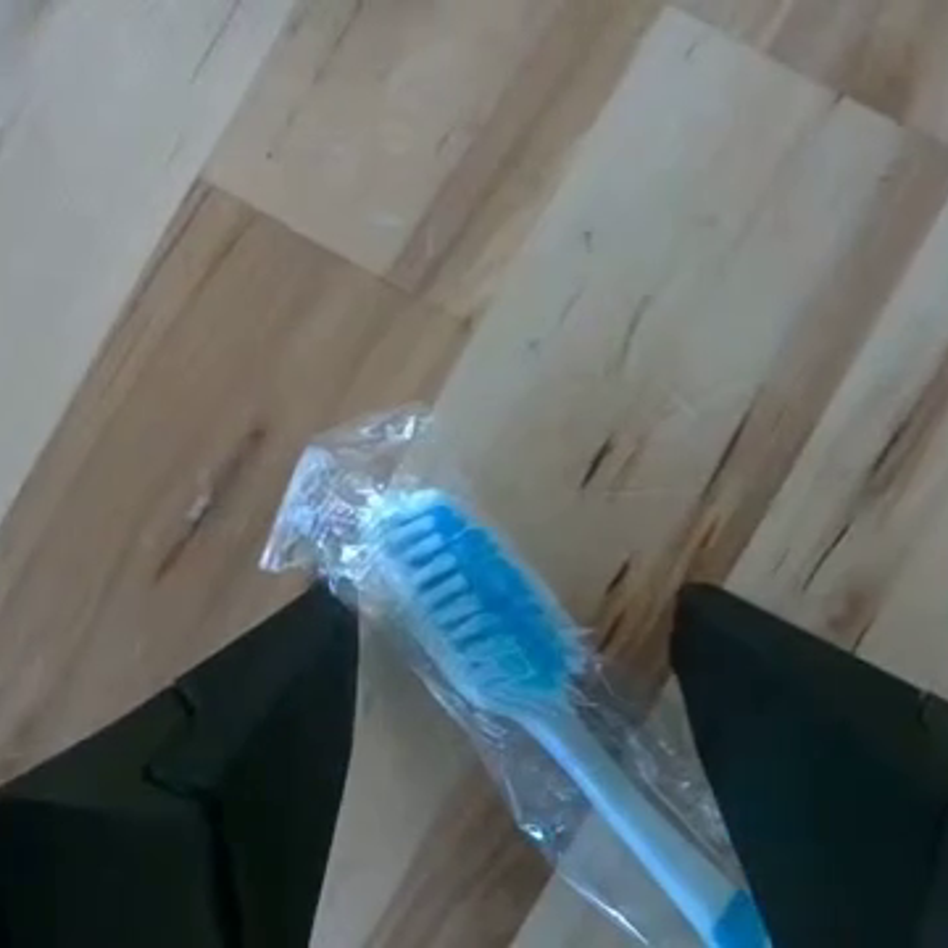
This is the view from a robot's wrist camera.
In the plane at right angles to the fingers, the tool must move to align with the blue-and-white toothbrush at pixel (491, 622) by 0.004 meters to the left and 0.003 meters up.
